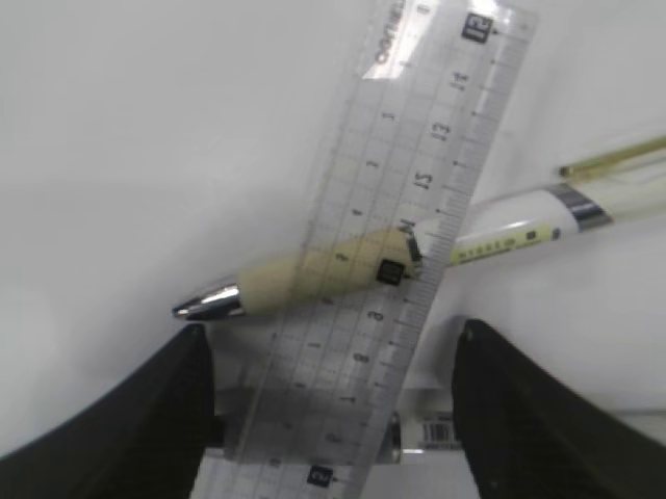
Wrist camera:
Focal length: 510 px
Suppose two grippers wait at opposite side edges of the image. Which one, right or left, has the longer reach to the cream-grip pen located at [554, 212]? left
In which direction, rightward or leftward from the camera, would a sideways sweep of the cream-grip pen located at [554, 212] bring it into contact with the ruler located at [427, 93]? leftward
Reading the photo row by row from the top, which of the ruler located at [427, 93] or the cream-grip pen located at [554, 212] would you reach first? the ruler
